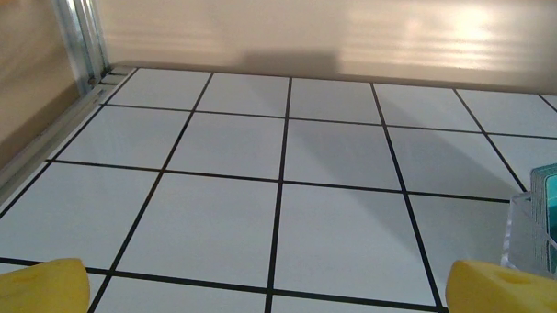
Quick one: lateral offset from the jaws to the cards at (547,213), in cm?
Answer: Right: 14.9 cm
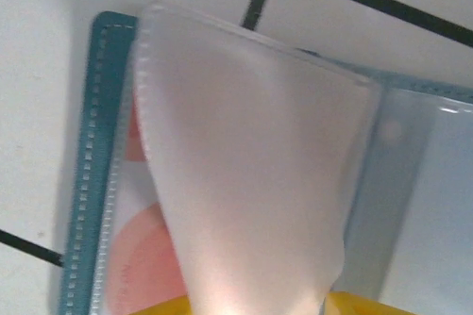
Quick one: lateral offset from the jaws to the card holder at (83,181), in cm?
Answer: Left: 4.9 cm
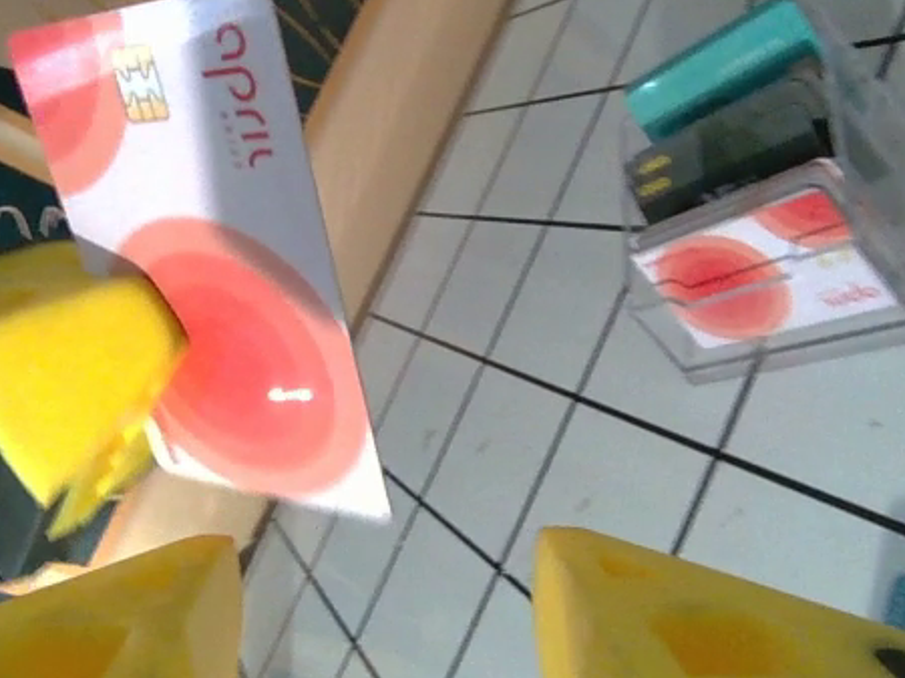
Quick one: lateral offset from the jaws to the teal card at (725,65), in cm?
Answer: Right: 14.7 cm
